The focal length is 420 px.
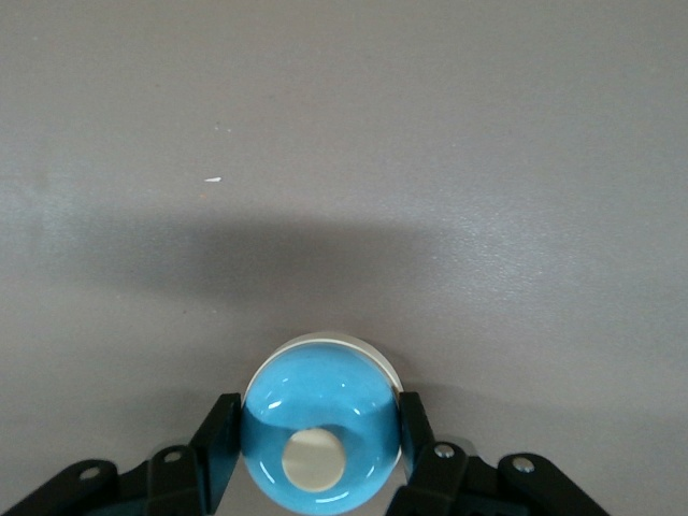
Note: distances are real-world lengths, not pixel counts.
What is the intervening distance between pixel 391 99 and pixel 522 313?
3.86 inches

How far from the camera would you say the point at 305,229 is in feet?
0.55

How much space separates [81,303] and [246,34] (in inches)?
5.14

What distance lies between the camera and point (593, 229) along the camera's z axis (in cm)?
15.9

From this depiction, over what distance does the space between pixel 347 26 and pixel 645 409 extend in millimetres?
189

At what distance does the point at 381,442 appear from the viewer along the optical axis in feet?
0.45

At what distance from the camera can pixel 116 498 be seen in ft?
0.34

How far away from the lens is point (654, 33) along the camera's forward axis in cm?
15.7

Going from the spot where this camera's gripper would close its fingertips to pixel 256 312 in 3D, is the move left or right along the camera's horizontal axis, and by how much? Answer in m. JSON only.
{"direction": "left", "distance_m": 0.026}

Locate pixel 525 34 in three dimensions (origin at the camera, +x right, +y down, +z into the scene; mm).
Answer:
(69, -87, 160)

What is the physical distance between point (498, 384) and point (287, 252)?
0.10 metres

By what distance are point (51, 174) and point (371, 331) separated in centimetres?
14.9

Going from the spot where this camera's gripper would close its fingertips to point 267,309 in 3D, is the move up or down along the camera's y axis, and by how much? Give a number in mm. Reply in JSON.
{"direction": "up", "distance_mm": 40}

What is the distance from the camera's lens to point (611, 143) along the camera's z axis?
15.8 cm

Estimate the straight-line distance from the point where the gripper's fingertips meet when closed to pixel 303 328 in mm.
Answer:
33

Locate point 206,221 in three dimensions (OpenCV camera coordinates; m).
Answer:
(-0.057, -0.015, 0.169)

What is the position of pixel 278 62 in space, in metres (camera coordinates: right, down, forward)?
(-0.027, -0.079, 0.167)

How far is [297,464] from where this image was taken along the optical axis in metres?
0.13

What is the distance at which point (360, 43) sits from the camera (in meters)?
0.16

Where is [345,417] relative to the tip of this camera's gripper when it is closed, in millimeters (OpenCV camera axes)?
(10, -9, -30)

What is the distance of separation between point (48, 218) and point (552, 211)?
20.5cm

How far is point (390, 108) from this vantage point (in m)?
0.16
